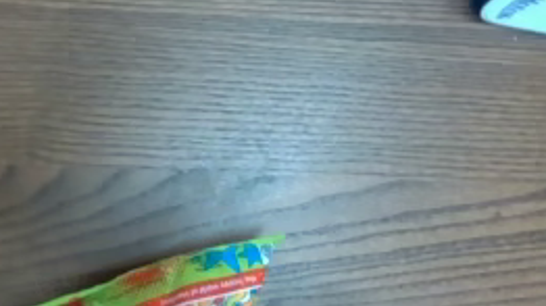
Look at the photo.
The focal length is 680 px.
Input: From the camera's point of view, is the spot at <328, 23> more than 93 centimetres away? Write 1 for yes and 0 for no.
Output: 0
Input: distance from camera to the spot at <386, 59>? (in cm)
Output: 41.6 centimetres
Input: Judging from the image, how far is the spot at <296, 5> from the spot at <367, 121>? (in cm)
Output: 8.1 centimetres
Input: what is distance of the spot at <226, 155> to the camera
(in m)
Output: 0.392 metres
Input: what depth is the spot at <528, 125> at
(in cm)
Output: 43.1 centimetres
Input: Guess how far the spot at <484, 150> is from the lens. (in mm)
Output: 424 millimetres
